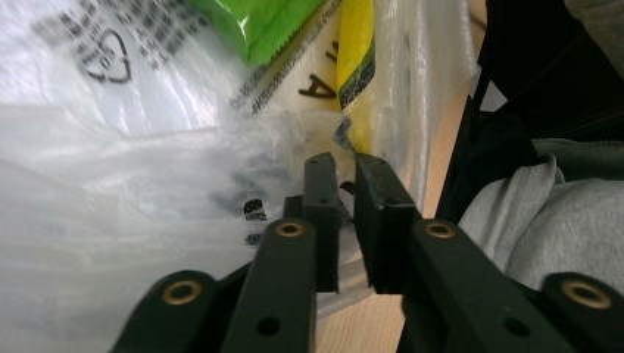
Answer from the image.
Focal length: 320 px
How far away from the viewer does the grey sleeve at (545, 214) sit in mm? Answer in JSON.
Answer:
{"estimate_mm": 214}
In this picture, how far from the camera is the green packet at (258, 25) in mm? Answer in JSON.
Answer:
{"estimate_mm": 107}
i need the depth for the spot at pixel (43, 325)
(in mm) Answer in JSON.
Answer:
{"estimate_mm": 77}
The spot at pixel (529, 172) is how far from the camera in mm? Answer in JSON.
Answer:
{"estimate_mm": 245}
Does the spot at pixel (231, 50) lie beyond 210 mm of the camera? Answer in JSON.
Answer:
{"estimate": false}
